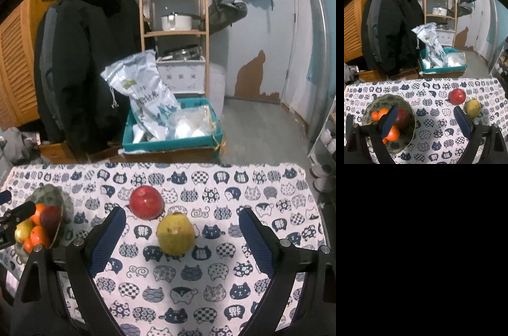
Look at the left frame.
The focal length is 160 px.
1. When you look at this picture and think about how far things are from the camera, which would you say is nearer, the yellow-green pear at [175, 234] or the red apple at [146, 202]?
yellow-green pear
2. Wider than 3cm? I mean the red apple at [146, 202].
Yes.
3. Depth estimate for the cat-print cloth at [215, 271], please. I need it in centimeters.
25.1
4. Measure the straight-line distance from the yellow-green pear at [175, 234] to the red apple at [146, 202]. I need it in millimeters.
84
